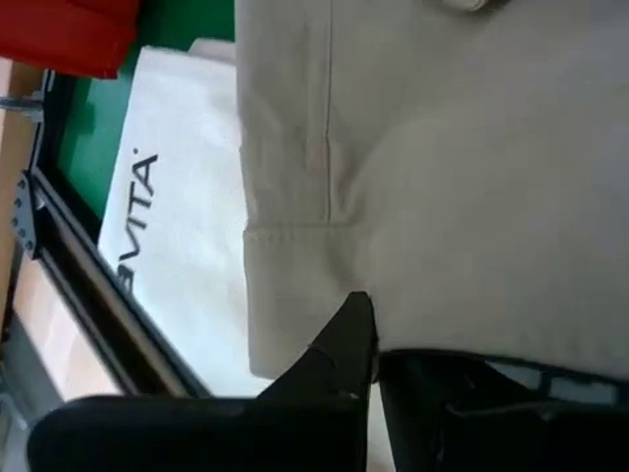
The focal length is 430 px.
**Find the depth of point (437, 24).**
0.141 metres

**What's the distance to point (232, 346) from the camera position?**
0.216 metres

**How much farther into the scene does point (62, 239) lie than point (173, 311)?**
0.128 metres

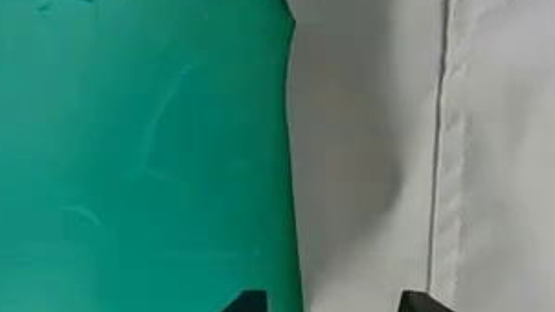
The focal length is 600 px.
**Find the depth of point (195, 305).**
0.170 metres

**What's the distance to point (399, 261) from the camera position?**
0.177 metres

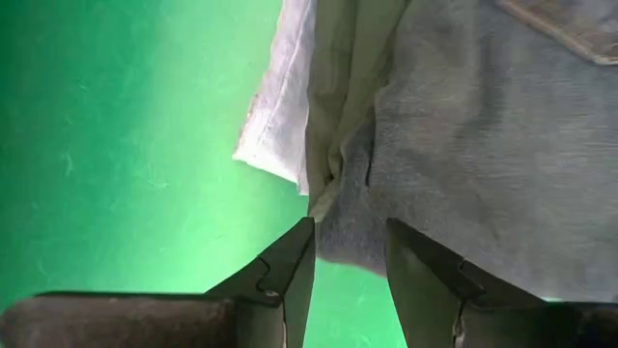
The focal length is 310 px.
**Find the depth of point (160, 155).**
0.261 metres

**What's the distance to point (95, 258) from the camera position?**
0.272 metres

